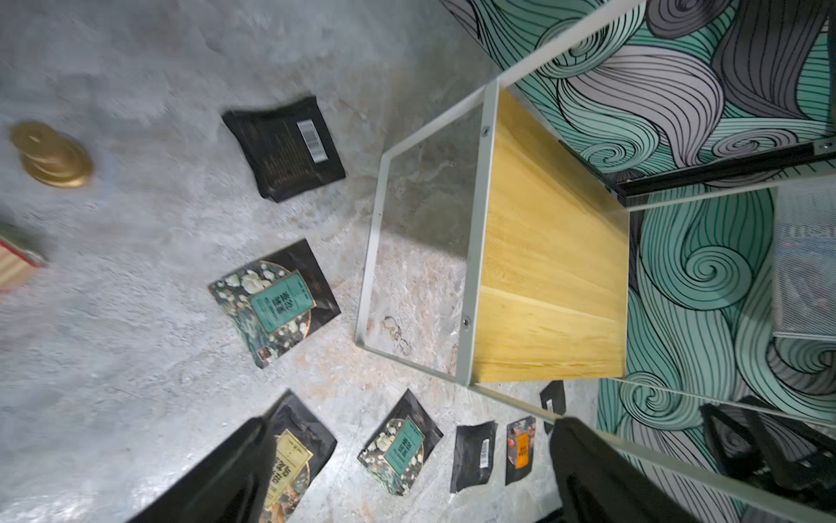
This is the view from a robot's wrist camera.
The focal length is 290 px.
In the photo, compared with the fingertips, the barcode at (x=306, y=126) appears higher.
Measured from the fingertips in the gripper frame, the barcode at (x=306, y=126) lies 0.103 m left, 0.074 m up and 0.247 m forward.
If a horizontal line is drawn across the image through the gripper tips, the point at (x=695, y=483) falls below it.
